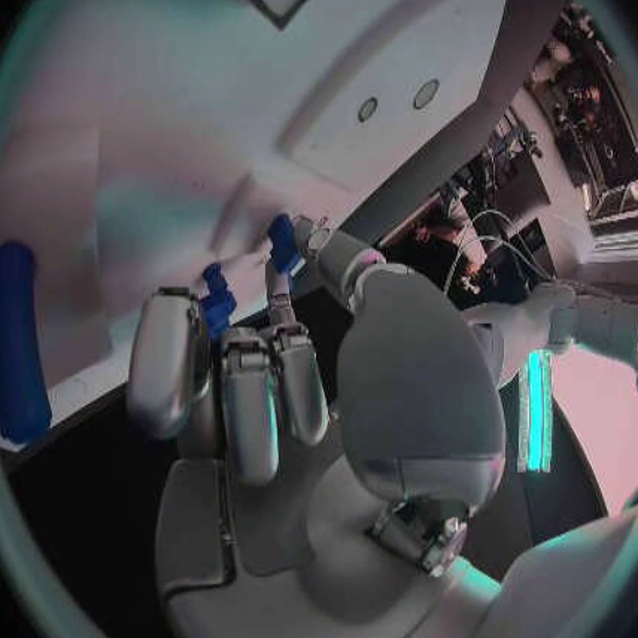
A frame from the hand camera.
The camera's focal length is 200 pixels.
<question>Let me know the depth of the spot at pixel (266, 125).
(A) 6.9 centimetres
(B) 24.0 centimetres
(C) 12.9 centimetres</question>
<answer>A</answer>
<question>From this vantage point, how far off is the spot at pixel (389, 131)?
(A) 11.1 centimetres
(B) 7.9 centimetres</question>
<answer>A</answer>
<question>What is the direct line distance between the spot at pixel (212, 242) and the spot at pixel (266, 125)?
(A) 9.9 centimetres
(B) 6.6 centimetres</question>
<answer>B</answer>
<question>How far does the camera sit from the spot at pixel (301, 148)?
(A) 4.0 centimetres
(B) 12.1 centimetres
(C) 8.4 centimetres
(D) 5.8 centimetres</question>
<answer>C</answer>
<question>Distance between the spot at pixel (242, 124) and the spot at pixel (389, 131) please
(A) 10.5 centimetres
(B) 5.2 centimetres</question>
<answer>A</answer>
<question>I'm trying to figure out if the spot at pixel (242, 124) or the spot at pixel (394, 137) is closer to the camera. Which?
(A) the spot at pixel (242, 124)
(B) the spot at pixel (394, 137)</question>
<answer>A</answer>
